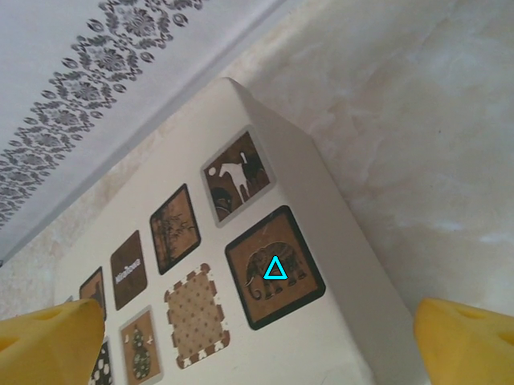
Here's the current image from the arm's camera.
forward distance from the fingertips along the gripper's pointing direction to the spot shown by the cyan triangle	34 mm
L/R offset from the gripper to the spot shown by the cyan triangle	Right: 7 mm
